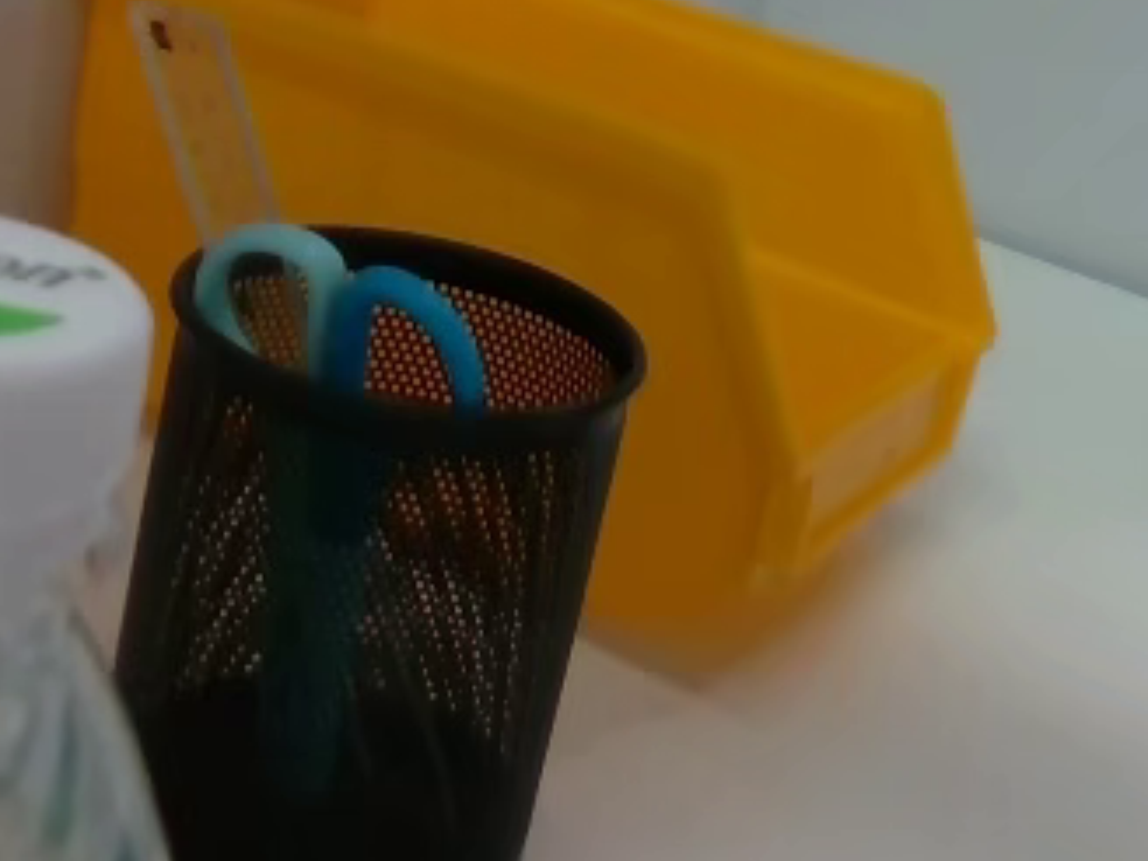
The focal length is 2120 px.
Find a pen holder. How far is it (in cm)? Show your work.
Location: (365, 561)
Edge pixels: (135, 565), (575, 629)
Apparent span = √((575 − 135)² + (629 − 565)²) = 445 px
True span ≈ 7.6 cm
Depth = focal length × true span / apparent span = 2120 × 7.6 / 445 = 36.2 cm
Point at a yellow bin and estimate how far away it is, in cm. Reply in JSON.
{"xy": [537, 99], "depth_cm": 47.0}
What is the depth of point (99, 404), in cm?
15.0
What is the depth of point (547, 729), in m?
0.389
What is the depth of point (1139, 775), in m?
0.497
